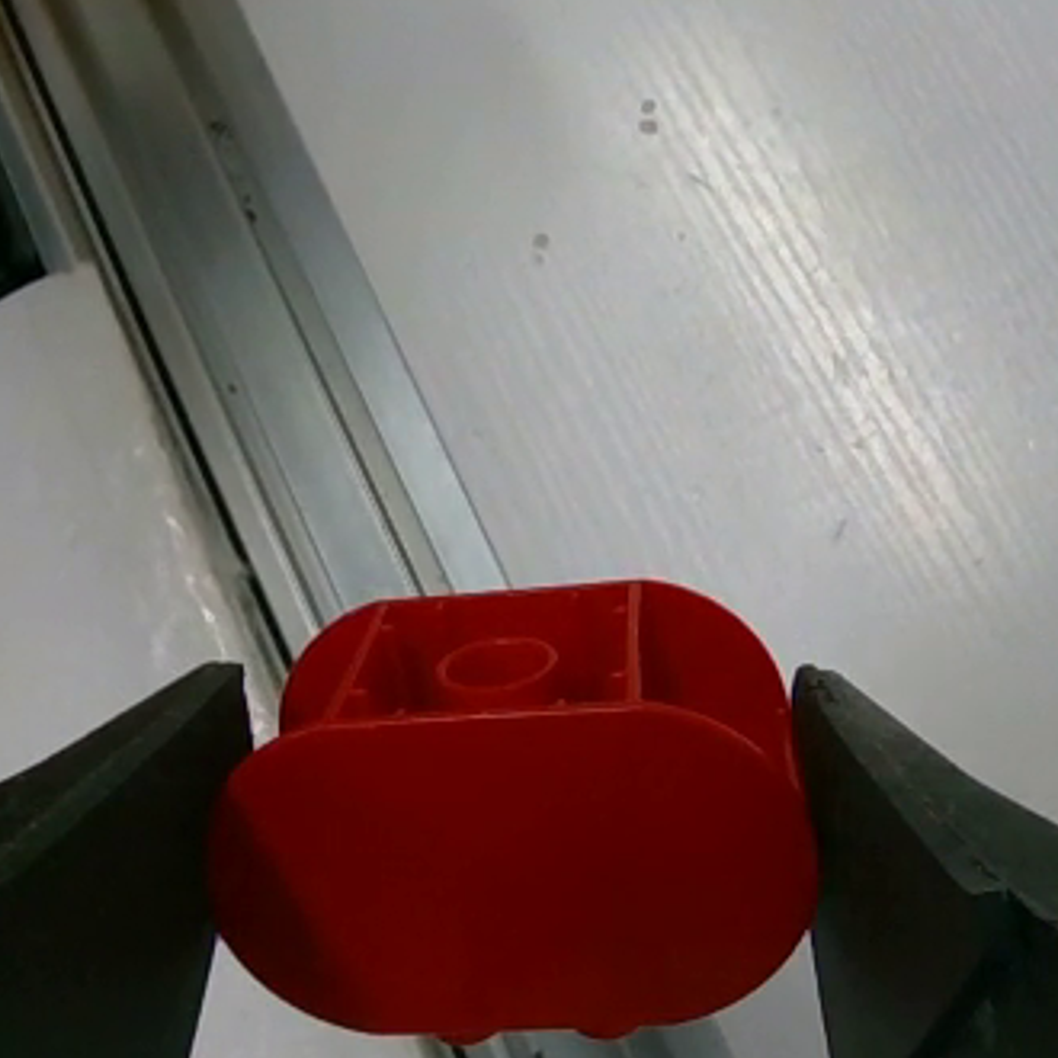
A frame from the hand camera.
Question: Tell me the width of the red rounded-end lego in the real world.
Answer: 0.058 meters

